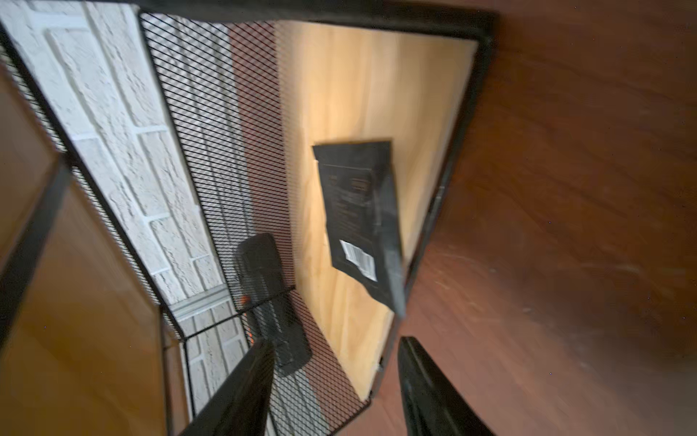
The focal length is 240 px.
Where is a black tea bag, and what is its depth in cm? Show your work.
Position in the image: (357, 180)
Opposite edges: (351, 143), (366, 289)
Size in the image = √((366 − 351)² + (289 − 143)²) = 147 px
Actual size ≈ 9.7 cm
Depth = focal length × actual size ÷ size in the image = 240 × 9.7 ÷ 147 = 15.8 cm
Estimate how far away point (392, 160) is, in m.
0.12
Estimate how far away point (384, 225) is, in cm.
14.1
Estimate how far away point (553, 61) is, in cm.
7.1
